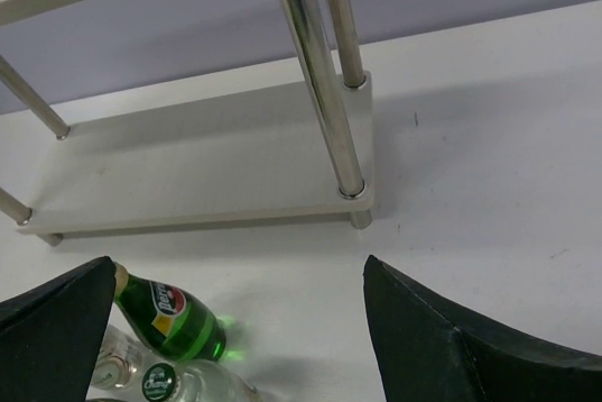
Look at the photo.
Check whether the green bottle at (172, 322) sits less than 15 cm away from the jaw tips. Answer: No
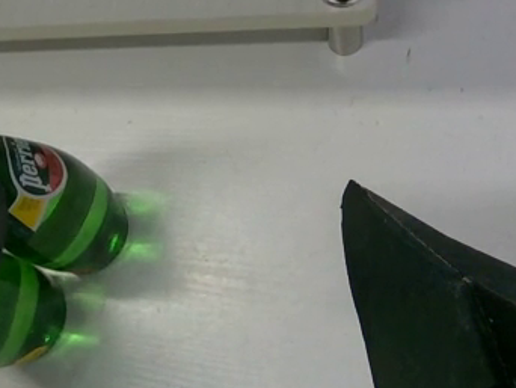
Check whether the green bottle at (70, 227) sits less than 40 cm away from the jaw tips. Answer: Yes
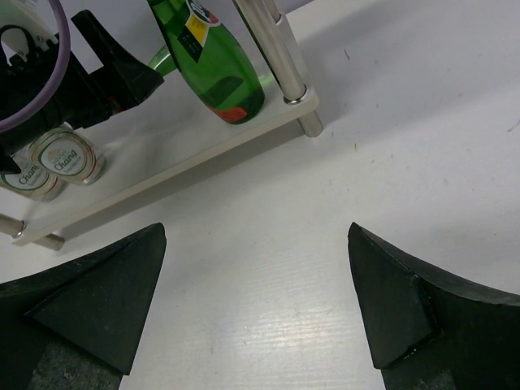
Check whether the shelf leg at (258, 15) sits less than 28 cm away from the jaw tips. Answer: Yes
